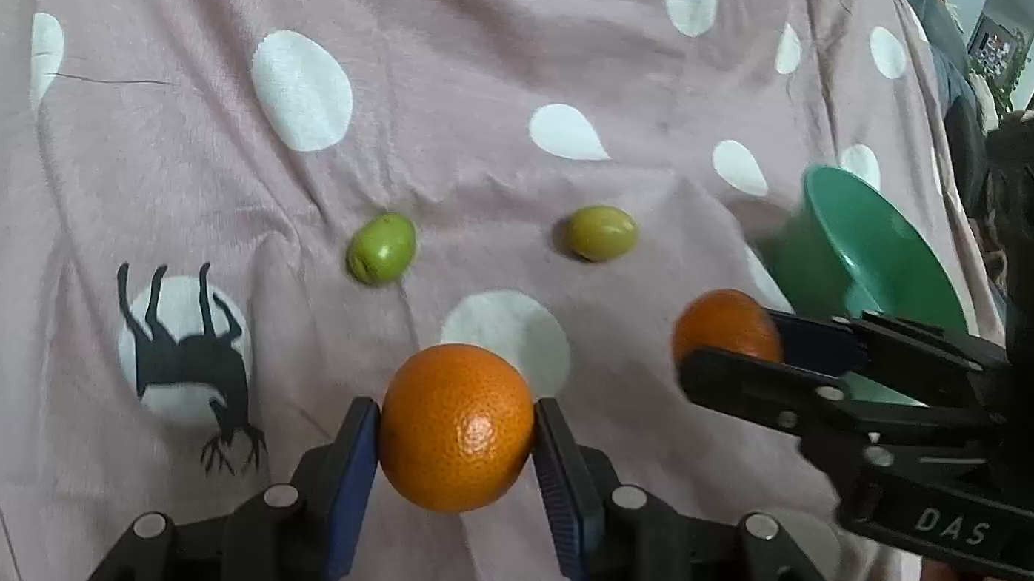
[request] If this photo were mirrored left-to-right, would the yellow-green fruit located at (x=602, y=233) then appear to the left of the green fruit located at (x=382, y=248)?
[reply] Yes
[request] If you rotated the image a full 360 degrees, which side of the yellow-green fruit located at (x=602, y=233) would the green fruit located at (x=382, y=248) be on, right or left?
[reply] Left
